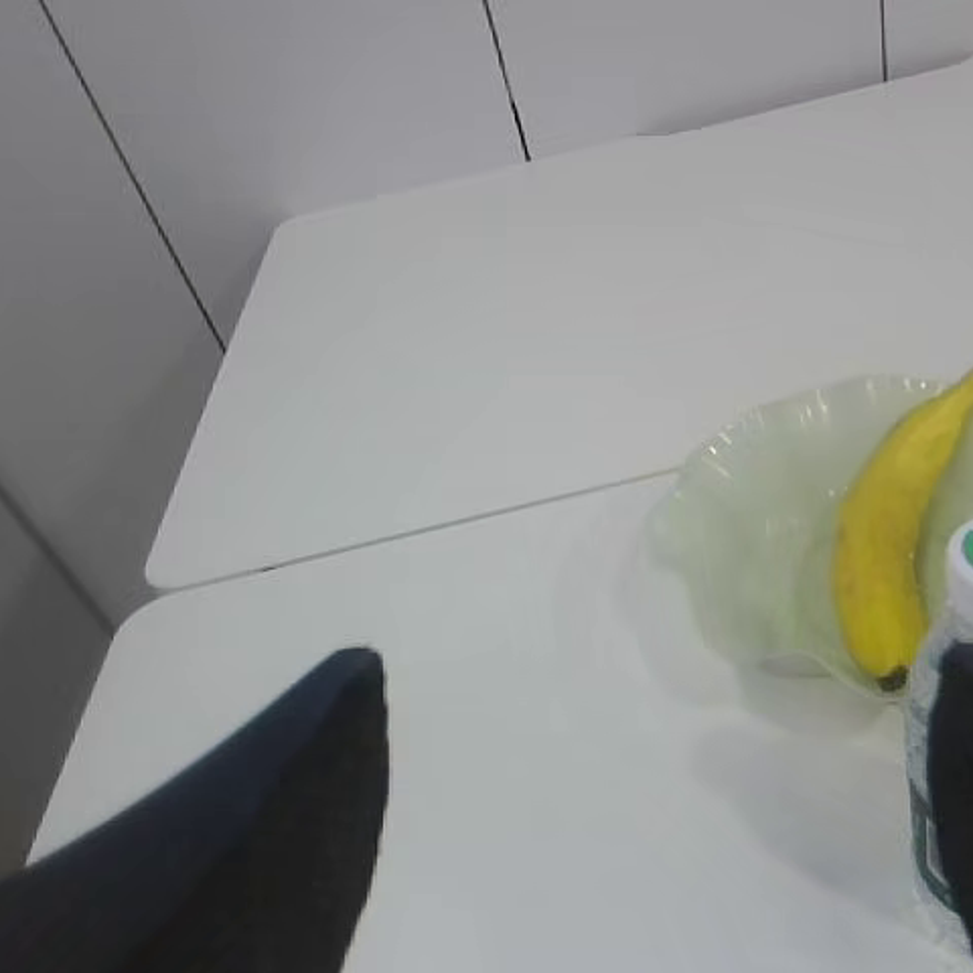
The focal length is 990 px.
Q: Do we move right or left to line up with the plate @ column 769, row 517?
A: Right for the plate @ column 769, row 517.
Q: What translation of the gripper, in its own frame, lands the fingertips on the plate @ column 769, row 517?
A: It's 2.6 inches to the right, 6.0 inches down and 15.3 inches forward in the gripper's frame.
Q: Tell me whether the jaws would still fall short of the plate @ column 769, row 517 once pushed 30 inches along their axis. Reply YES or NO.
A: NO
